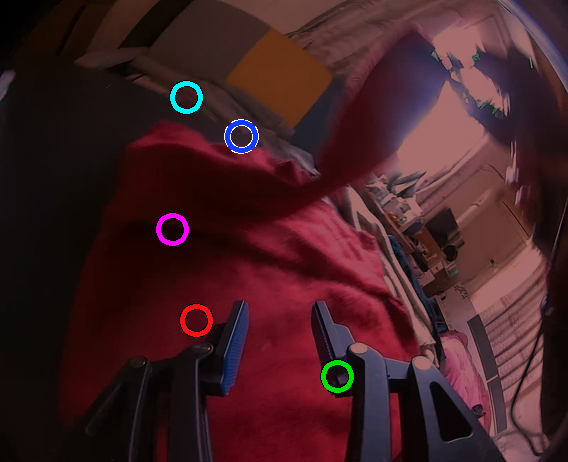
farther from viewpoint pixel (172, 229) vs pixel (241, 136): Pixel (241, 136)
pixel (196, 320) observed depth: 129mm
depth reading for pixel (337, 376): 69mm
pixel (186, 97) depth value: 534mm
